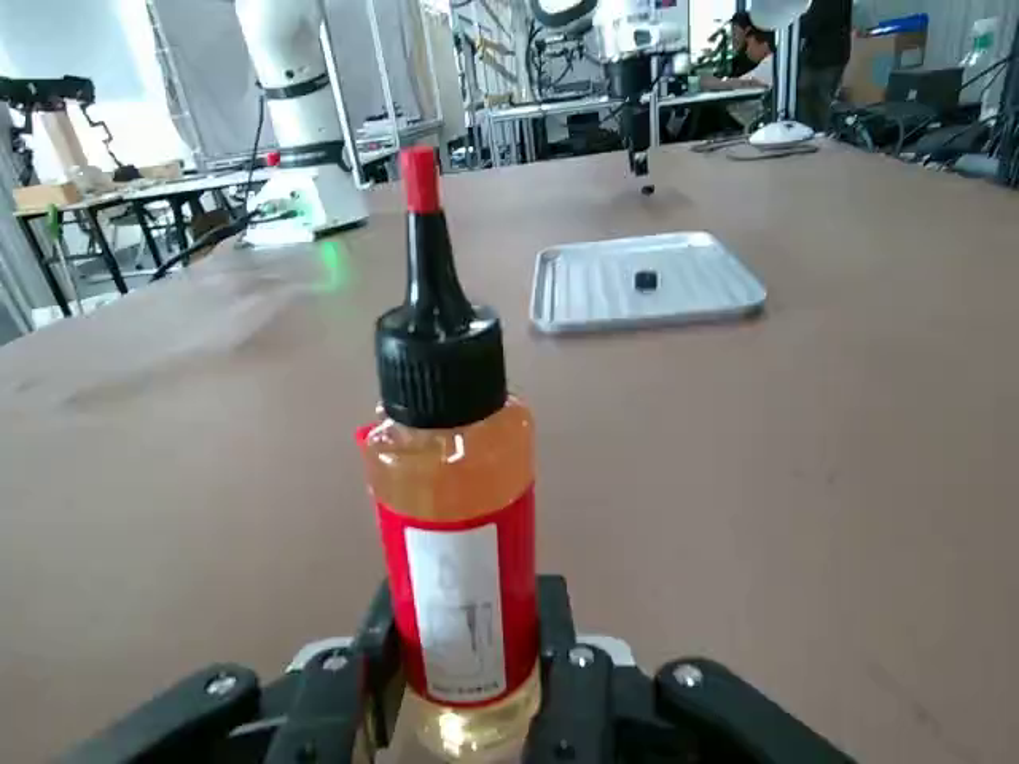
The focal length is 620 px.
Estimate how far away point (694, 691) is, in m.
0.096
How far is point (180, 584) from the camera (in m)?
0.296
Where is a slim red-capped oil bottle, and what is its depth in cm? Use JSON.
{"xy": [451, 449], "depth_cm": 10.4}
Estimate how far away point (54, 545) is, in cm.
34.0
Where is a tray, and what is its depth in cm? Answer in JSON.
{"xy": [593, 285], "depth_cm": 61.4}
